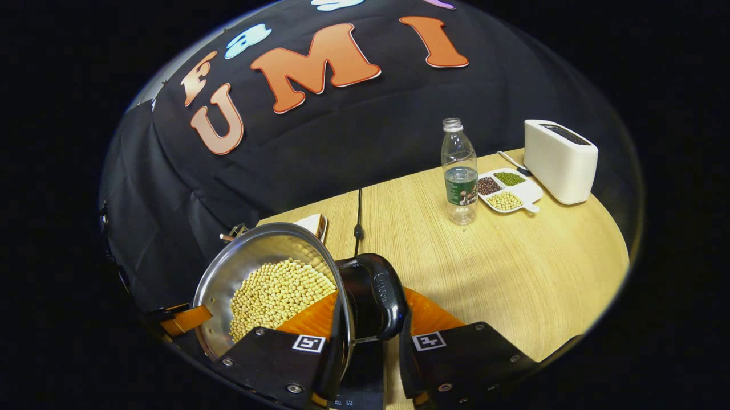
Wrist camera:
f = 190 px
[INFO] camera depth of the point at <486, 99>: 0.393 metres
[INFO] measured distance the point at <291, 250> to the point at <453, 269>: 0.247 metres
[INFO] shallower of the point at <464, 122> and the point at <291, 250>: the point at <291, 250>
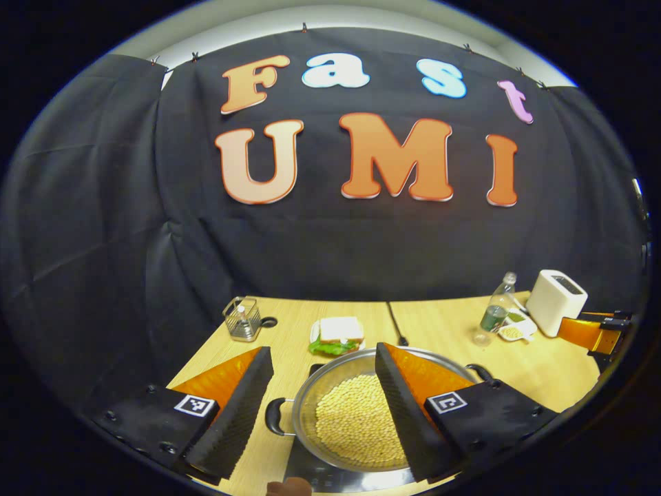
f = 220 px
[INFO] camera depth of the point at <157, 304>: 0.558 metres
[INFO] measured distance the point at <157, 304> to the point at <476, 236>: 1.129 metres
